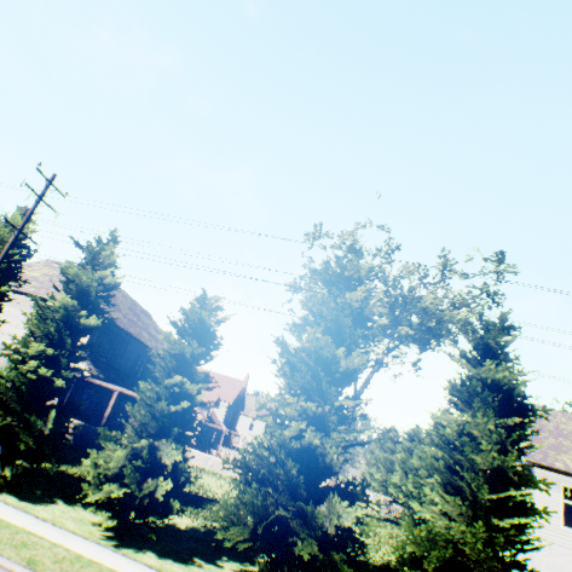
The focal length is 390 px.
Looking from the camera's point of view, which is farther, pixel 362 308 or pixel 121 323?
pixel 121 323

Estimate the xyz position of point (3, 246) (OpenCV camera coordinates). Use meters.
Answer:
(-13.16, -1.80, 17.19)

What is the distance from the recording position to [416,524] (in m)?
12.5

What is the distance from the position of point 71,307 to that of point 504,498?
55.8 ft

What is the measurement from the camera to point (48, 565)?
8973mm

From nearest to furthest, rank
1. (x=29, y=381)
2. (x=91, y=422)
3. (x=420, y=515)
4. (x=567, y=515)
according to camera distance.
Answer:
1. (x=420, y=515)
2. (x=29, y=381)
3. (x=91, y=422)
4. (x=567, y=515)

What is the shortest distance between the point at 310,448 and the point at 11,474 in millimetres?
11030

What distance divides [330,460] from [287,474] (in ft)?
5.01

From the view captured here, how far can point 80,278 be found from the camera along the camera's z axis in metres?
15.7

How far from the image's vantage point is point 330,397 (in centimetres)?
1313

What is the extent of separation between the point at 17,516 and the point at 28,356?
5.79m

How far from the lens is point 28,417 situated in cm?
1400

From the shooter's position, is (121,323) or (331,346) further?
(121,323)

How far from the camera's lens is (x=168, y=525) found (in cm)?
1553

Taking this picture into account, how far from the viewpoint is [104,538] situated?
479 inches

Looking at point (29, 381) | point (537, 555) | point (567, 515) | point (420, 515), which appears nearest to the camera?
point (420, 515)

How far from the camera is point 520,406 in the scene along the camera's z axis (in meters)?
13.0

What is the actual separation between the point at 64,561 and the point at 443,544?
10.4 m

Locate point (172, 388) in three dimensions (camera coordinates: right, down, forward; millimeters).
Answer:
(-4106, 3725, 13713)

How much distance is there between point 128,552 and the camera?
38.7 ft

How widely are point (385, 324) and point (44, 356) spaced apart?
26.7 metres

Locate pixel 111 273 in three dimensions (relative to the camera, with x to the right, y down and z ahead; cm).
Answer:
(-782, -50, 1687)

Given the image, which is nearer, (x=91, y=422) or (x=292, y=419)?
(x=292, y=419)
